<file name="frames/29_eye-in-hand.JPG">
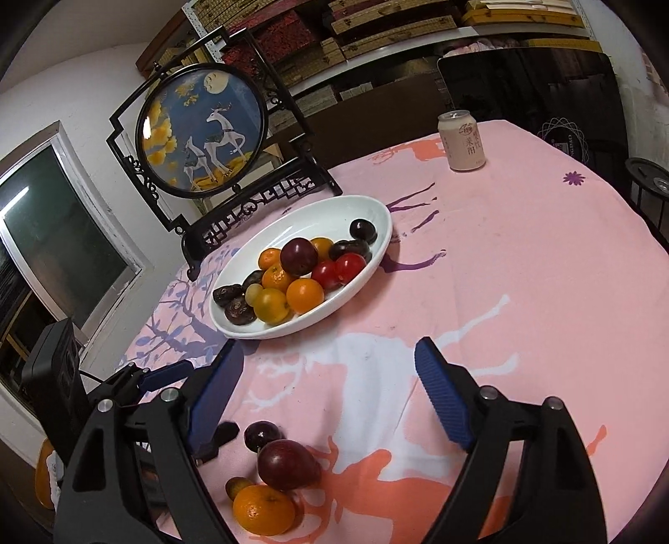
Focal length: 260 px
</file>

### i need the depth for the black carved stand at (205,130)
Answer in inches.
17.2 inches

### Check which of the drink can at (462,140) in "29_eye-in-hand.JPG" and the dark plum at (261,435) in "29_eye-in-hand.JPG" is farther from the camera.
the drink can

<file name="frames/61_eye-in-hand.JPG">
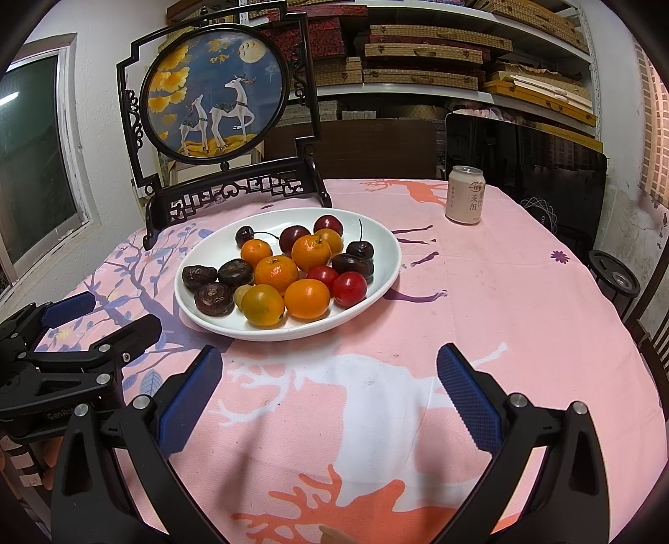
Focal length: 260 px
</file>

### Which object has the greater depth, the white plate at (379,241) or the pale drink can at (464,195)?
the pale drink can

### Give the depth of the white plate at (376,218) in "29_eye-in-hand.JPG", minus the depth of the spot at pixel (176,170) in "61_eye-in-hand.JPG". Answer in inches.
-36.5 inches

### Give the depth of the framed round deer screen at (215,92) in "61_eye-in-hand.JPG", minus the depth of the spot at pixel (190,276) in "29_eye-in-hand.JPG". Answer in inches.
-6.2 inches

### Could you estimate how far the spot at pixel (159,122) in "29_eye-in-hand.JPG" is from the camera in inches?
15.5 inches

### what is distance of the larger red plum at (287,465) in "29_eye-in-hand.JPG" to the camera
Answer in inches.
4.9 inches

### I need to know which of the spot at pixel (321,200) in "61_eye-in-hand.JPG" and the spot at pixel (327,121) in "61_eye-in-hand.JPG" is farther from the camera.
the spot at pixel (327,121) in "61_eye-in-hand.JPG"

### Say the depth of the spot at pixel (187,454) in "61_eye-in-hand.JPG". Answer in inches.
5.1 inches

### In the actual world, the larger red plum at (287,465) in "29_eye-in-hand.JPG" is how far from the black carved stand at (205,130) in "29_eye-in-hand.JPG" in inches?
22.7 inches

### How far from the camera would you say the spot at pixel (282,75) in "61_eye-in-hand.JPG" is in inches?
15.3 inches

